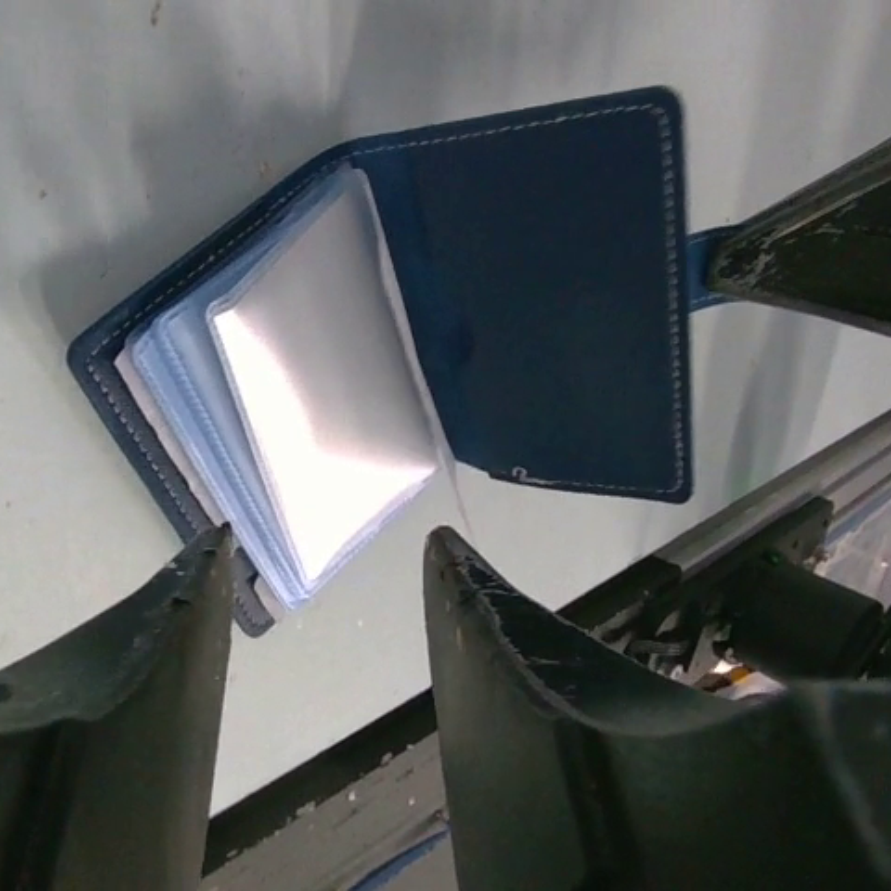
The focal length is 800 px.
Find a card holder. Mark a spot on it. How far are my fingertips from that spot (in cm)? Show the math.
Where the fingertips would meet: at (327, 549), depth ≈ 14.9 cm
Card holder: at (529, 199), depth ≈ 17.5 cm
Forward = object depth - fingertip depth = 17.5 - 14.9 = 2.6 cm
Right of the fingertips ≈ 4.4 cm
Down from the fingertips ≈ -7.3 cm
Straight-line distance = √(forward² + right² + down²) = √(2.6² + 4.4² + (-7.3)²) = 8.9 cm
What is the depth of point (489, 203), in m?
0.179
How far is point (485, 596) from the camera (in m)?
0.107
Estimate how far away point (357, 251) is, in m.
0.202
